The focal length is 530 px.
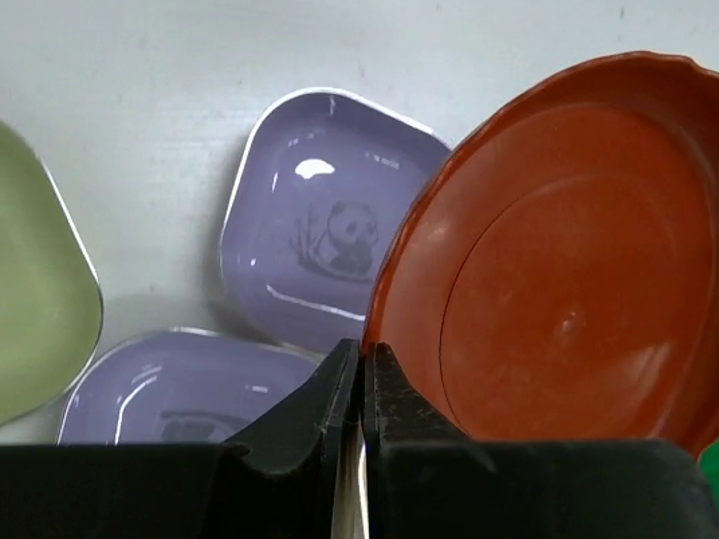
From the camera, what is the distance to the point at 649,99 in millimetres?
156

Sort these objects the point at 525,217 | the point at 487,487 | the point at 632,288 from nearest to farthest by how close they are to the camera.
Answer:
the point at 487,487
the point at 525,217
the point at 632,288

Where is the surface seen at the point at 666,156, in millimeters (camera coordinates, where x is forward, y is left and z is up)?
(166, -99, 37)

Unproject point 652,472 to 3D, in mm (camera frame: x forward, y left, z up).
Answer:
(31, -18, -13)

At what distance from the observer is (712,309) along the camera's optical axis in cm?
19.3

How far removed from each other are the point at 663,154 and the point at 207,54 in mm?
243

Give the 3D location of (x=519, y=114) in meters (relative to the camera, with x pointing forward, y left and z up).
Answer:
(0.145, -0.044, 0.043)

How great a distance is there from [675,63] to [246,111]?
0.743 ft

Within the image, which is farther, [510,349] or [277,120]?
[277,120]

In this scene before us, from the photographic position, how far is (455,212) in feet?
0.488

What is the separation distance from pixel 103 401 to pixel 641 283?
24.6cm

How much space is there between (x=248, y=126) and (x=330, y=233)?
0.255 ft

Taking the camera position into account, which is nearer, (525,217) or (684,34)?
(525,217)

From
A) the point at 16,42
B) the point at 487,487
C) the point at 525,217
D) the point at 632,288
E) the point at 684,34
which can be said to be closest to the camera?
the point at 487,487

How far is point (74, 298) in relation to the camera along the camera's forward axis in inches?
10.24

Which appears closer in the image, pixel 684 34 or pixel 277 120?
pixel 277 120

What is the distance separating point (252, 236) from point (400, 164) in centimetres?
10.3

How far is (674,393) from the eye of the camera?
0.641ft

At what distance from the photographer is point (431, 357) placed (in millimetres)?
157

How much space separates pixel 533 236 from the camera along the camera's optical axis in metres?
0.158

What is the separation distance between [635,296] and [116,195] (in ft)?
0.822

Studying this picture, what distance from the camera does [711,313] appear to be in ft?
0.633

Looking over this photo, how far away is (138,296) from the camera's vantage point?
0.283 metres
